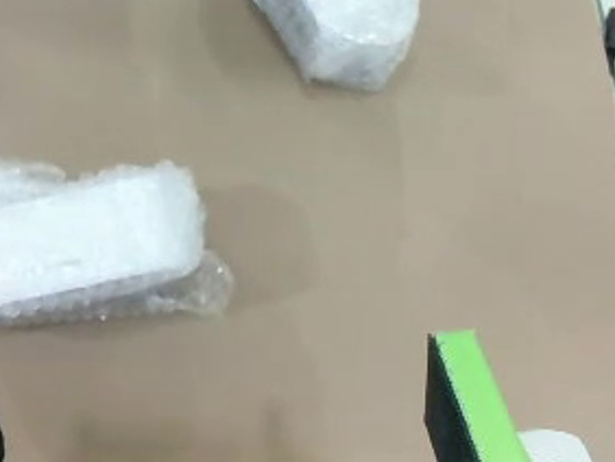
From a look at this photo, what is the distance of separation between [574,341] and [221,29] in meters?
0.292

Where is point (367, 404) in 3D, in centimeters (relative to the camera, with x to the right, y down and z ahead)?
(3.5, 9.8, 44.4)

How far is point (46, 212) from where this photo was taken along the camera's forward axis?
0.369 m

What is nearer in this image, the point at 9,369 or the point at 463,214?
the point at 9,369

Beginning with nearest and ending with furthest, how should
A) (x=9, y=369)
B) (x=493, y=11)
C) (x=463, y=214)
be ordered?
(x=9, y=369) < (x=463, y=214) < (x=493, y=11)

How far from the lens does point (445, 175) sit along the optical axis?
478 mm

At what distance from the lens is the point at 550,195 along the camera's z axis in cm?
48.1

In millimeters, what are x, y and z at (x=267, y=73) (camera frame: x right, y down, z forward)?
(-24, -98, 484)

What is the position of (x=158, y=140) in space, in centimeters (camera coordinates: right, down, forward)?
(-8.9, -5.4, 46.9)

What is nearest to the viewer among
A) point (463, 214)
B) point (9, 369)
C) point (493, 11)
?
point (9, 369)

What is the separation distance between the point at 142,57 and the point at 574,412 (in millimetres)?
343

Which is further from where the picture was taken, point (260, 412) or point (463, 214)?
point (463, 214)

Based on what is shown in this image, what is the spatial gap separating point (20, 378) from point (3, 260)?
0.324 feet

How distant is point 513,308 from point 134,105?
26.0 cm

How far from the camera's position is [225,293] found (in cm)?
45.0

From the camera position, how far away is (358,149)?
47.8 centimetres

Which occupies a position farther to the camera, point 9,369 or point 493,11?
point 493,11

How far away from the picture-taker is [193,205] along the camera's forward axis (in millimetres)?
390

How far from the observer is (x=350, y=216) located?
0.468m

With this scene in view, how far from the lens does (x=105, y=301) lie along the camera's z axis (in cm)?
41.7

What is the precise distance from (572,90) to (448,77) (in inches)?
3.39

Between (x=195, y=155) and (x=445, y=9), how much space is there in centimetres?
19.2

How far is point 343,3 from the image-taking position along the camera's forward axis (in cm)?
41.3
